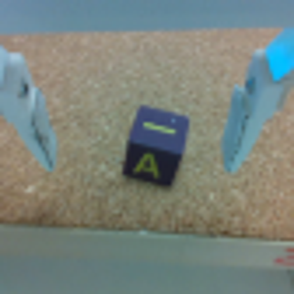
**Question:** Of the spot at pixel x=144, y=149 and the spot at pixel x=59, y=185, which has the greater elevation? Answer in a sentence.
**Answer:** Of the spot at pixel x=144, y=149 and the spot at pixel x=59, y=185, the spot at pixel x=144, y=149 is higher.

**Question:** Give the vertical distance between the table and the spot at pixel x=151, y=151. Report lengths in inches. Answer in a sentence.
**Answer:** Relative to the table, the height of the spot at pixel x=151, y=151 is 1.2 inches.

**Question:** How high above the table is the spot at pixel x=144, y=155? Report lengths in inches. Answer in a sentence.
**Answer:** The spot at pixel x=144, y=155 is 1.0 inches above the table.

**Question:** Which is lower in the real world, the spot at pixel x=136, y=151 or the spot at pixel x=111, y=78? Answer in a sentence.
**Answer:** The one that's lower is the spot at pixel x=111, y=78.

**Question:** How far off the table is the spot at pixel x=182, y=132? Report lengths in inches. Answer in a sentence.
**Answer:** The spot at pixel x=182, y=132 is 1.4 inches above the table.

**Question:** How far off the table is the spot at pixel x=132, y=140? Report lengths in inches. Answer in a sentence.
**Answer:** Relative to the table, the height of the spot at pixel x=132, y=140 is 1.3 inches.

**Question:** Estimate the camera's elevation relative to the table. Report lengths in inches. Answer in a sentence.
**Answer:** The lens's height over the table is 7.9 inches.

